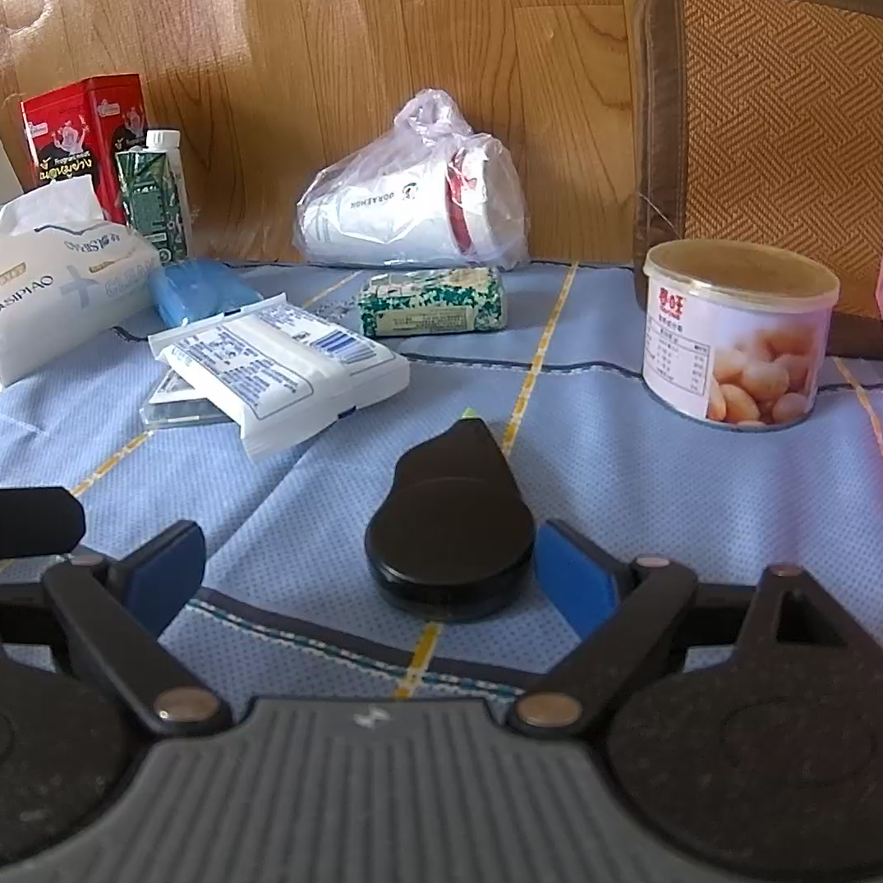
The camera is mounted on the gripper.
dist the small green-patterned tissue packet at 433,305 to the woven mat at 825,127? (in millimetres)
approx. 334 mm

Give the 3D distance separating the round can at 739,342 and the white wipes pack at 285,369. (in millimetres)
approx. 182 mm

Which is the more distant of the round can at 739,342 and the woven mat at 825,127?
the woven mat

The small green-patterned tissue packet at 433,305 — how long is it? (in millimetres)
approx. 77 mm

